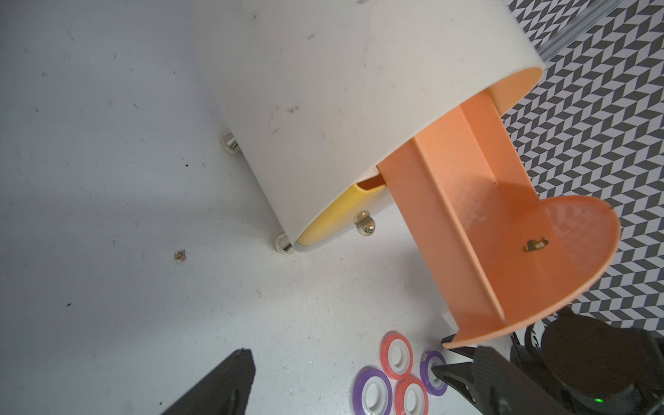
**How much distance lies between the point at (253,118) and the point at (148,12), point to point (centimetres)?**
26.7 centimetres

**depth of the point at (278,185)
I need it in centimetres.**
16.6 centimetres

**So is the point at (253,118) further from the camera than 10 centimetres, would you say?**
yep

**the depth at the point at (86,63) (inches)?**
8.8 inches

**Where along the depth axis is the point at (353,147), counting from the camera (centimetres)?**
11.7 centimetres

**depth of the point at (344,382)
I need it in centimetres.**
26.5 centimetres

